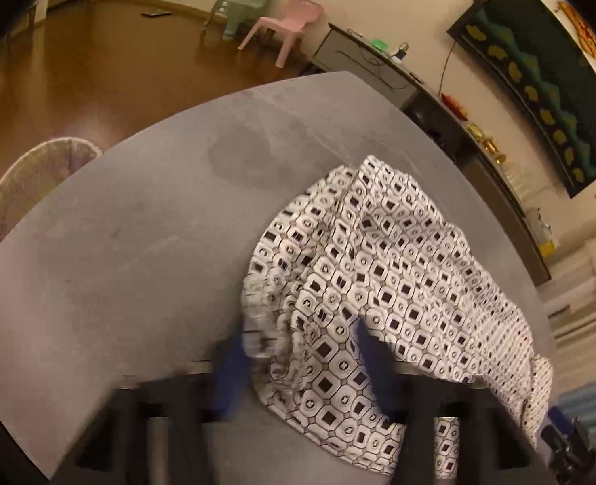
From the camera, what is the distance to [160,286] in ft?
0.38

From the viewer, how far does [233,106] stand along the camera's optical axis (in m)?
0.21

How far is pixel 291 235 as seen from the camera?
0.529 ft

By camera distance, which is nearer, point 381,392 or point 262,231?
point 381,392

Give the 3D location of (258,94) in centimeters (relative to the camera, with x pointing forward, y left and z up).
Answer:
(23.7, 4.3, 16.1)

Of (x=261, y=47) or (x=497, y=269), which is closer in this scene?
(x=497, y=269)

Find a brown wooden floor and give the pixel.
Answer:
(102, 68)

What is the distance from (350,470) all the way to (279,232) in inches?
6.43

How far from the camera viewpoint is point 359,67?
3.970 ft

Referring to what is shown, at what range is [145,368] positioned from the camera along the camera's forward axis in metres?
0.09

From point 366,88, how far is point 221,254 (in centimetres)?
46.2

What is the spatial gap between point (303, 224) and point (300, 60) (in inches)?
76.52

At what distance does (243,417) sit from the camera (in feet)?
0.34

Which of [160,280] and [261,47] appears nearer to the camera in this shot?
[160,280]

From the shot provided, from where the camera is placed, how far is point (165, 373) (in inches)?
3.74

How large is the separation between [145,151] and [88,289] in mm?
101

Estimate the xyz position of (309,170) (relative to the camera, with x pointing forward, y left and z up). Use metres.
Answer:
(0.208, -0.010, 0.061)

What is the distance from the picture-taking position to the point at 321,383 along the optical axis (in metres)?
0.12
